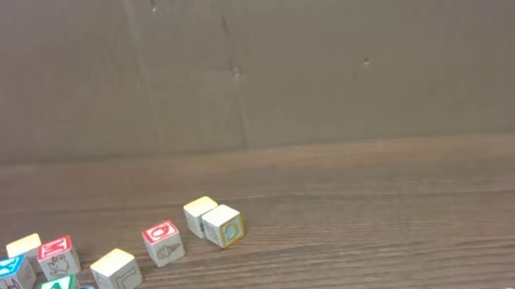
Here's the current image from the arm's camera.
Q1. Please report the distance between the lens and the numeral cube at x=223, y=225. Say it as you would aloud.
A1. Forty-one centimetres

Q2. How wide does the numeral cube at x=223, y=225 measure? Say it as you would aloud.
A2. Four centimetres

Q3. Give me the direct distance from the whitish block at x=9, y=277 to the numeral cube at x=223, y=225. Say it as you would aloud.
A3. Twenty centimetres

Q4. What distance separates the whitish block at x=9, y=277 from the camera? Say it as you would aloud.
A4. Thirty-eight centimetres

